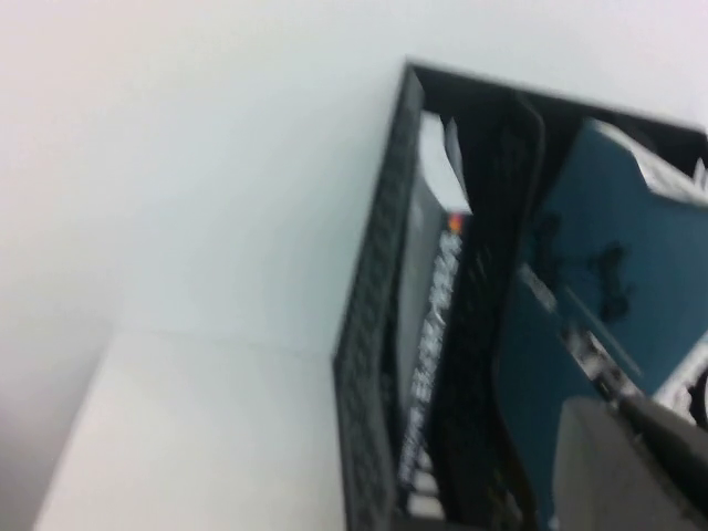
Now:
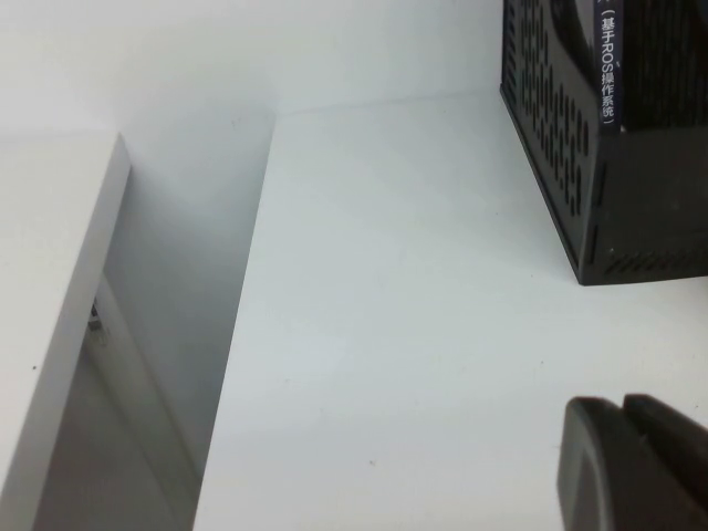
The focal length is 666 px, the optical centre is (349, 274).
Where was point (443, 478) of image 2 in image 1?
out of view
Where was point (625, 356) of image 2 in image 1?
out of view
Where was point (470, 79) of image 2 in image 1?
[308, 345]
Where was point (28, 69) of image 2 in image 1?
out of view
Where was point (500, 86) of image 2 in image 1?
[332, 356]
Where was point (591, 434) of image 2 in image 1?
on the gripper
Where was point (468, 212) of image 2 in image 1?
[271, 503]
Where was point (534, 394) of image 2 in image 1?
out of view
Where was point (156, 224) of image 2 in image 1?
out of view
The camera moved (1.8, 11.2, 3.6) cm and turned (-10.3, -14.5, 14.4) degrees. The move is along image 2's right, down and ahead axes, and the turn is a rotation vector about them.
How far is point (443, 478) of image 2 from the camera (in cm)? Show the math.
In image 1: out of view, so can't triangulate
Depth by eye ≈ 30.5 cm
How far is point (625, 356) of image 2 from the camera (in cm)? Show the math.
In image 1: out of view, so can't triangulate
Depth by eye ≈ 34.9 cm
